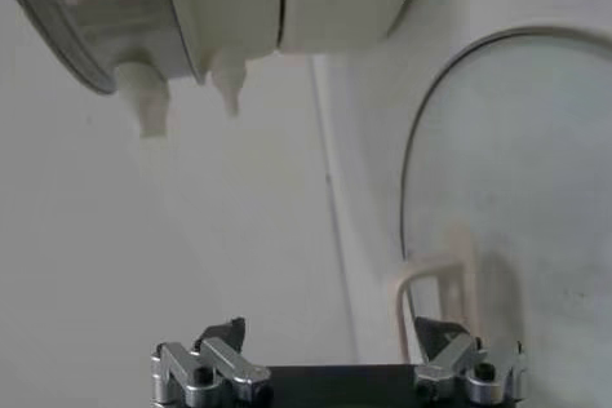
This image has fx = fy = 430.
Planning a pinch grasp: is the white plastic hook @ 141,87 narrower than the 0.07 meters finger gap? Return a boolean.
True
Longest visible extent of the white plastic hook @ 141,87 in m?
close to 0.046 meters
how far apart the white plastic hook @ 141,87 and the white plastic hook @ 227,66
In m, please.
approx 0.056 meters
